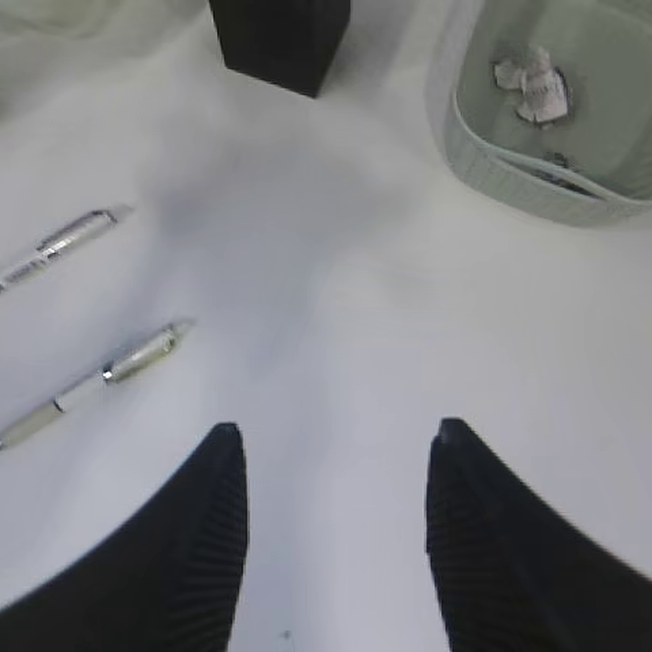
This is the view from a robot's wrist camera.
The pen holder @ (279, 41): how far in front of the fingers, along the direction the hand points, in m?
0.357

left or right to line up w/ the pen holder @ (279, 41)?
left

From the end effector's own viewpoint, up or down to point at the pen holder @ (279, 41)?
up

